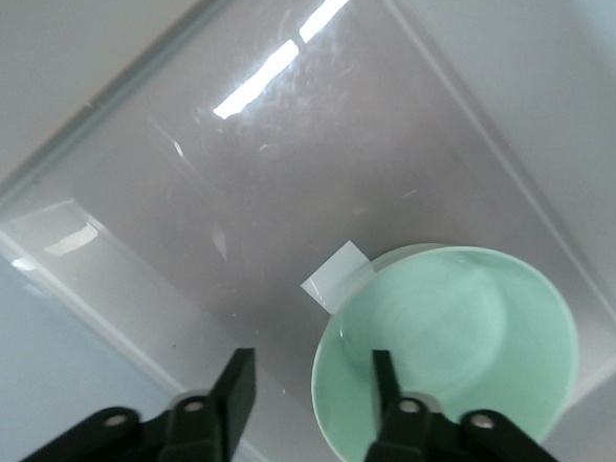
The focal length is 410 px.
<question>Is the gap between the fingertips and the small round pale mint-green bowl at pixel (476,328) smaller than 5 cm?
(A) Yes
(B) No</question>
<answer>(B)</answer>
